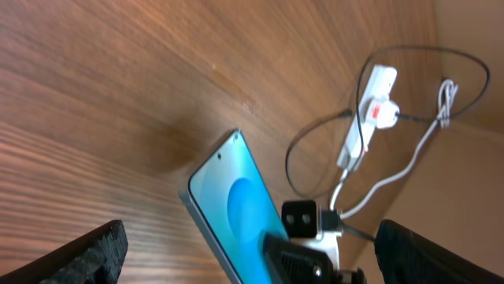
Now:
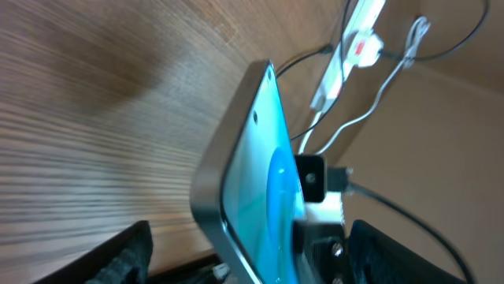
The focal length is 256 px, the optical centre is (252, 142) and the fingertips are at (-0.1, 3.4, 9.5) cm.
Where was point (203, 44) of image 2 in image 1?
[234, 116]
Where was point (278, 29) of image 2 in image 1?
[296, 101]
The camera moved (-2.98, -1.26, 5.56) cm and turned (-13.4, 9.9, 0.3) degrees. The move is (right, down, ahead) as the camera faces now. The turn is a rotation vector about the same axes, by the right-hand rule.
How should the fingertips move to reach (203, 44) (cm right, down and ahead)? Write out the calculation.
Same point in image 1: (234, 116)
Lens distortion: small
Corrected for the turn = (234, 116) rotated by (13.4, -9.9, -0.3) degrees = (186, 51)
Shift in x = 186 − 203 = -17 px
Pixels from centre = 186 − 252 = -66 px
Depth = (focal length × move right − pixels from centre × move ahead) ÷ shift = (256 × (-2.98) − (-66) × 5.56) ÷ (-17) = (-762.88 − (-366.96)) ÷ (-17) = -395.92 ÷ (-17) = 23.3 cm
Right of the camera = (x − centre x) × depth ÷ focal length = (203 − 252) × 23.3 ÷ 256 = -4.5 cm
Down from the camera = (y − centre y) × depth ÷ focal length = (44 − 142) × 23.3 ÷ 256 = -8.9 cm
Offset = (right, down, depth) − fingertips = (-4.5, -8.9, 23.3) − (-0.1, 3.4, 9.5) = (-4.4, -12.3, 13.8) cm
Between the fingers? no
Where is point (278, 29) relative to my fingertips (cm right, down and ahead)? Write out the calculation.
Same point in image 1: (296, 101)
Lens distortion: small
Corrected for the turn = (296, 101) rotated by (13.4, -9.9, -0.3) degrees = (252, 37)
Shift in x = 252 − 278 = -26 px
Pixels from centre = 252 − 252 = 0 px
Depth = (focal length × move right − pixels from centre × move ahead) ÷ shift = (256 × (-2.98) − 0 × 5.56) ÷ (-26) = (-762.88 − 0) ÷ (-26) = -762.88 ÷ (-26) = 29.3 cm
Right of the camera = (x − centre x) × depth ÷ focal length = (278 − 252) × 29.3 ÷ 256 = 3.0 cm
Down from the camera = (y − centre y) × depth ÷ focal length = (29 − 142) × 29.3 ÷ 256 = -12.9 cm
Offset = (right, down, depth) − fingertips = (3.0, -12.9, 29.3) − (-0.1, 3.4, 9.5) = (3.1, -16.3, 19.8) cm
Between the fingers? no
